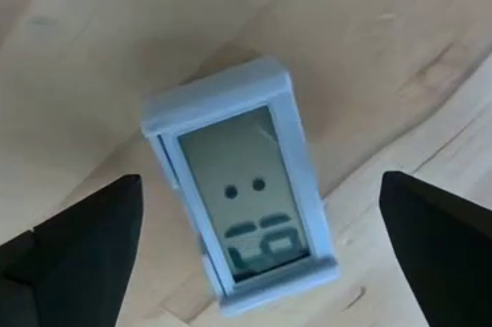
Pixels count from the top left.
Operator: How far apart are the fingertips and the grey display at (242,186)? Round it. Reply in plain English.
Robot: 0.01 meters.
